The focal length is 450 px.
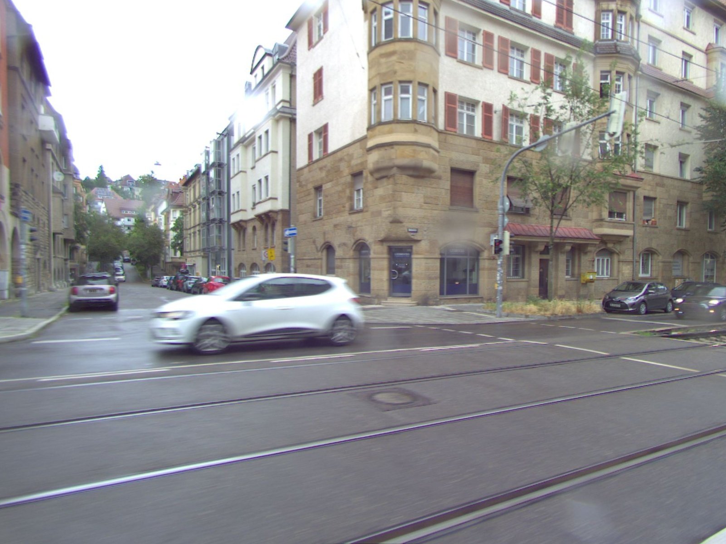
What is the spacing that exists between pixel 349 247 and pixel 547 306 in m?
9.70

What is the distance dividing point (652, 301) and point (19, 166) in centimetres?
3618

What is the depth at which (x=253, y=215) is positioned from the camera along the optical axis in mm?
36908

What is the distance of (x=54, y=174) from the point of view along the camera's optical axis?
48548 mm

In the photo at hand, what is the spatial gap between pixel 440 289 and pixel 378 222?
4.28 meters

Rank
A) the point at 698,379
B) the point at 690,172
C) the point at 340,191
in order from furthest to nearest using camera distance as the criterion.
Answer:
1. the point at 690,172
2. the point at 340,191
3. the point at 698,379

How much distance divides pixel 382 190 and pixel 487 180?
18.3ft

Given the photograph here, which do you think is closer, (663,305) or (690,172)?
(663,305)

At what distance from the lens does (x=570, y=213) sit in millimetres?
24579

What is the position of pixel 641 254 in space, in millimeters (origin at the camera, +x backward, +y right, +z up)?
(-29460, 18567, 1154)

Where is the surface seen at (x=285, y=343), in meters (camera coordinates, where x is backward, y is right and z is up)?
(-8.87, -1.52, -1.36)

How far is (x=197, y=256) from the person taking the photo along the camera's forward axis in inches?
2330

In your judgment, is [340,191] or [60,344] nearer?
[60,344]

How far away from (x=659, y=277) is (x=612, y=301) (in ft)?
39.4

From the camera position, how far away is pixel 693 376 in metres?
6.56

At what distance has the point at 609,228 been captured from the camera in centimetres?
2553

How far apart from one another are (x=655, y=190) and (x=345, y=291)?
2800 centimetres

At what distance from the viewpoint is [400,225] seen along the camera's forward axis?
1920 cm

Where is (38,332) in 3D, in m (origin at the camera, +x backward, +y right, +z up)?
(-9.54, -6.79, -1.21)

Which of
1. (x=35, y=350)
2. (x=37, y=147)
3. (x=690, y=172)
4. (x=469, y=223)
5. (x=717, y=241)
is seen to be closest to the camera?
(x=35, y=350)

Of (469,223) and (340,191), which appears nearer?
(469,223)

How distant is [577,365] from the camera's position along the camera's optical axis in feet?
23.2

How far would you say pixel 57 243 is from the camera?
4941 centimetres
